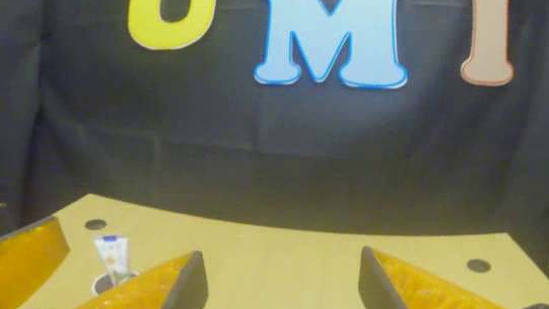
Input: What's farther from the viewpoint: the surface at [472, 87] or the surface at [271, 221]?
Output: surface at [271, 221]
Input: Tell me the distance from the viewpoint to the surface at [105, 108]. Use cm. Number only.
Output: 89
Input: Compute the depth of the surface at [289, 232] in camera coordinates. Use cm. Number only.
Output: 71
